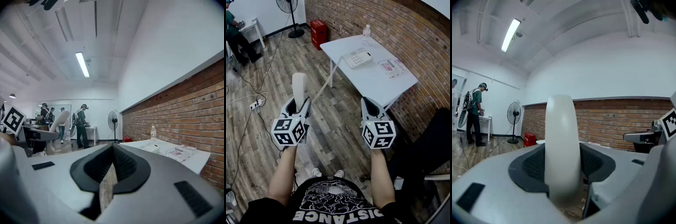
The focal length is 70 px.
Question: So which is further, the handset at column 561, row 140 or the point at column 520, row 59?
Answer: The point at column 520, row 59

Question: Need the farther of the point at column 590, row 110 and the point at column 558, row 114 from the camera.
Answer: The point at column 590, row 110

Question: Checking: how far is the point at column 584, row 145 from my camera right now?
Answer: 3.2 in

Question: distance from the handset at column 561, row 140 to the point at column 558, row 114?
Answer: 1.4 in

